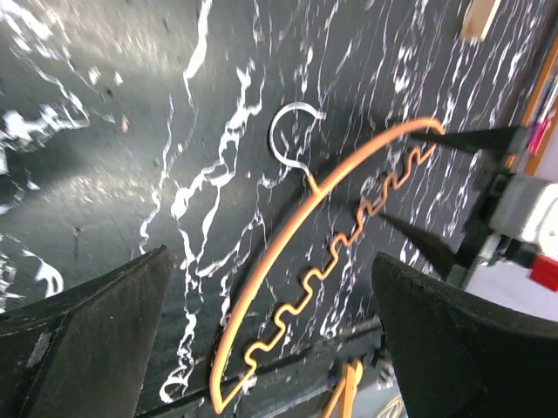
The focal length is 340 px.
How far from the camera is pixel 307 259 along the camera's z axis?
35.1cm

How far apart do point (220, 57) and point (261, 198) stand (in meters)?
0.112

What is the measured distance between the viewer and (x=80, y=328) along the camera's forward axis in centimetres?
8.1

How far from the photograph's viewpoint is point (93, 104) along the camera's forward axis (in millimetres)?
179

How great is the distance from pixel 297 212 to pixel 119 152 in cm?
16.1

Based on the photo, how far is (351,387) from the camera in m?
0.492

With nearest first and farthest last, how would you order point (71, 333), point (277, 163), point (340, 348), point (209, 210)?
point (71, 333), point (209, 210), point (277, 163), point (340, 348)

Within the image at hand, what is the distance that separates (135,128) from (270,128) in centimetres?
10.1

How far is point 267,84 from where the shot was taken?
0.244 metres

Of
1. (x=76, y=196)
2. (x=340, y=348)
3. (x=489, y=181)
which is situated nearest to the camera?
(x=76, y=196)

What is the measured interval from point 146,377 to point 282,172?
0.197m

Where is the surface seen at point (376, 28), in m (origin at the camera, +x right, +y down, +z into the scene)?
(0.090, -0.159, 0.295)

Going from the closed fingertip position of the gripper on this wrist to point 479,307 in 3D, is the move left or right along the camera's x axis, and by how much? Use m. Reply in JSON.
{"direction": "right", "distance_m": 0.052}

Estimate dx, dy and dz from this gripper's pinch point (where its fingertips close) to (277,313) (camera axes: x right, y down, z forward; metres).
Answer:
(0.007, 0.086, 0.199)

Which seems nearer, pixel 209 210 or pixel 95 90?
pixel 95 90

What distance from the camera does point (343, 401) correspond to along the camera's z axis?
0.495m

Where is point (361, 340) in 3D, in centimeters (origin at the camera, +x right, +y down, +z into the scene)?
(13.5, 19.6, 51.8)

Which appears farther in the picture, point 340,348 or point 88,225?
point 340,348

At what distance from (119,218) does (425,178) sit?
0.395 metres

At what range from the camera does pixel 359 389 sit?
1.921 feet

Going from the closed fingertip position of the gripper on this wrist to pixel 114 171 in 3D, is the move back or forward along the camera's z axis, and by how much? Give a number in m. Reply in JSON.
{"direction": "forward", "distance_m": 0.049}

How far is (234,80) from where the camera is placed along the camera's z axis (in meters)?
0.227

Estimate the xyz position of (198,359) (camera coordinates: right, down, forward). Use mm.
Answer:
(-66, 131, 300)

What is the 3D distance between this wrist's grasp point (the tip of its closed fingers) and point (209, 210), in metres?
0.113

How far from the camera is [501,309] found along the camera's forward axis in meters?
0.082

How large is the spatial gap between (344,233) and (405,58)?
18.9cm

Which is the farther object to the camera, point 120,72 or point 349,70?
point 349,70
